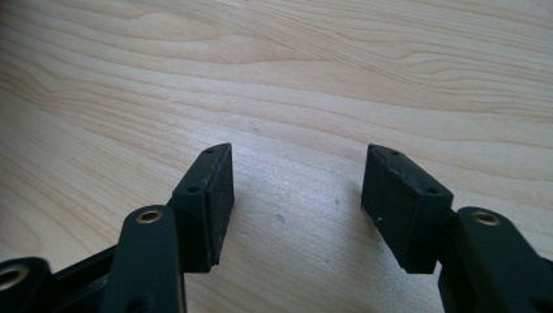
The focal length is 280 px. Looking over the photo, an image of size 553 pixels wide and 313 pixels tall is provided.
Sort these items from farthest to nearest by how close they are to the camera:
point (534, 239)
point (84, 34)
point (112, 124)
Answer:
1. point (84, 34)
2. point (112, 124)
3. point (534, 239)

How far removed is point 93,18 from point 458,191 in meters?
0.213

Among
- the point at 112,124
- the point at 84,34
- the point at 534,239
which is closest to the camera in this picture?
the point at 534,239

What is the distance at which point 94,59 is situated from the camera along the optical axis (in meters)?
0.151

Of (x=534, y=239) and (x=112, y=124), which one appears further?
(x=112, y=124)

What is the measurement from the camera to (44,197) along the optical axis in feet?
0.369

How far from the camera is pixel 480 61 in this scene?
0.146 m

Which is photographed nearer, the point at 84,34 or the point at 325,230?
the point at 325,230

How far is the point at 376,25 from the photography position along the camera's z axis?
0.528 ft

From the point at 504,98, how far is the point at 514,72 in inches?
0.82

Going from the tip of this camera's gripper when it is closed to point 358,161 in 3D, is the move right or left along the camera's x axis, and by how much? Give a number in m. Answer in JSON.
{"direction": "right", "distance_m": 0.026}

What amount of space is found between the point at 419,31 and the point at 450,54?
0.022 m

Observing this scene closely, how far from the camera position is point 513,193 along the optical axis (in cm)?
11.1

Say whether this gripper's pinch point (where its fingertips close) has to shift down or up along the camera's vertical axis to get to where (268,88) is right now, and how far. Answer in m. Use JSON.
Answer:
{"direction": "up", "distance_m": 0.040}

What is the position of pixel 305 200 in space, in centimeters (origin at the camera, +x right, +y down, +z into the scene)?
(1.2, 1.7, 11.1)

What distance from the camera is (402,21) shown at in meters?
0.162

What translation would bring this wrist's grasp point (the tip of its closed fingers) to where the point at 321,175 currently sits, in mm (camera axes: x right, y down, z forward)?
(10, 1, 3)

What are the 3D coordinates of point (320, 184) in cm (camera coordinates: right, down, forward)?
(1.8, 1.1, 11.4)

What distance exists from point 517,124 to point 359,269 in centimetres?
10.0

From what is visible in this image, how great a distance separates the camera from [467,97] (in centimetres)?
13.5

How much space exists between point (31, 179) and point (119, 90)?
2.11 inches

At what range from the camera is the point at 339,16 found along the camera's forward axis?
166 millimetres

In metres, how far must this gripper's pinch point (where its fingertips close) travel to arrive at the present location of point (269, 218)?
0.021

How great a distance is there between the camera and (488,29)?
159 millimetres

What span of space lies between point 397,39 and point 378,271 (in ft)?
0.403

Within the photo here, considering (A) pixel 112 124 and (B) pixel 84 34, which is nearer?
(A) pixel 112 124

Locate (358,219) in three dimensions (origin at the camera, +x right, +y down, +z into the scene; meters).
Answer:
(0.031, 0.024, 0.107)
